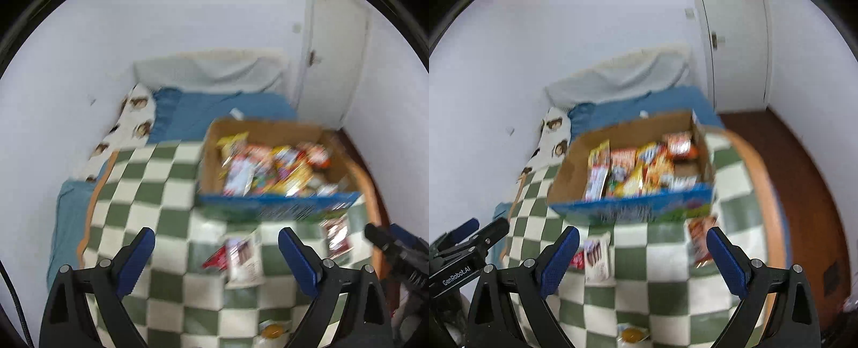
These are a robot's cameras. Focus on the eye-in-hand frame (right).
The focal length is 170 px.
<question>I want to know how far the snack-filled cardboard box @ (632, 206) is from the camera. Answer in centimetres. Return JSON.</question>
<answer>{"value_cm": 30.7}</answer>
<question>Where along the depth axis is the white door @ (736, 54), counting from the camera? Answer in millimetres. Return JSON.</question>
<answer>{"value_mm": 1166}</answer>
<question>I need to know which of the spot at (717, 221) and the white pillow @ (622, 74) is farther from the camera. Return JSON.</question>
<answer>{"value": "white pillow @ (622, 74)"}</answer>
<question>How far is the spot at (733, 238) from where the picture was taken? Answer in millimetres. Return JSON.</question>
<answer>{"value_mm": 277}</answer>
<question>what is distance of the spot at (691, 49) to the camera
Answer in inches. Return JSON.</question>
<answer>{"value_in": 47.7}</answer>
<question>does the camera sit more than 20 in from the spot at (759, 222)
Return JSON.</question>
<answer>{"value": false}</answer>
